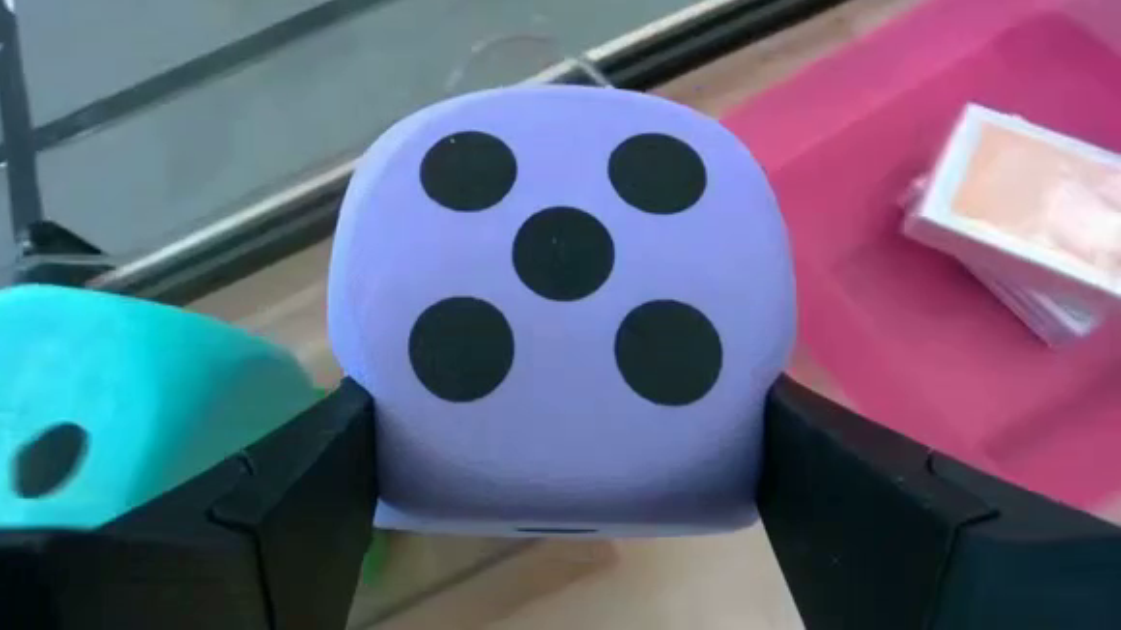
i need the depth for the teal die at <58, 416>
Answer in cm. 14.5 cm
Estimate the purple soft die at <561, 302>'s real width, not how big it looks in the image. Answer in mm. 75 mm
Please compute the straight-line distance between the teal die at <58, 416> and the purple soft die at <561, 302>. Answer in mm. 126 mm
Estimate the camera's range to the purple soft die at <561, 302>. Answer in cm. 9.8 cm
